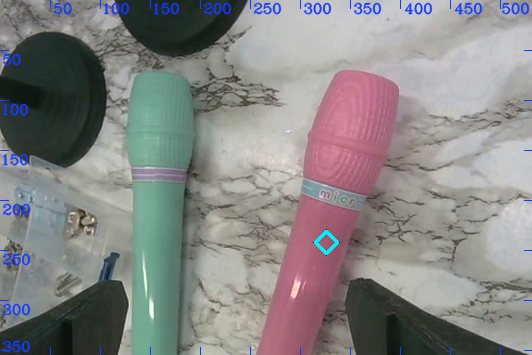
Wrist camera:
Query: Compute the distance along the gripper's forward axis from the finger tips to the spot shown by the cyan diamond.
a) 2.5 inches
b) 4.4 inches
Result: a)
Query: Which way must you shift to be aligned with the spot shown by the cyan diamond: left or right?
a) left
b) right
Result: b)
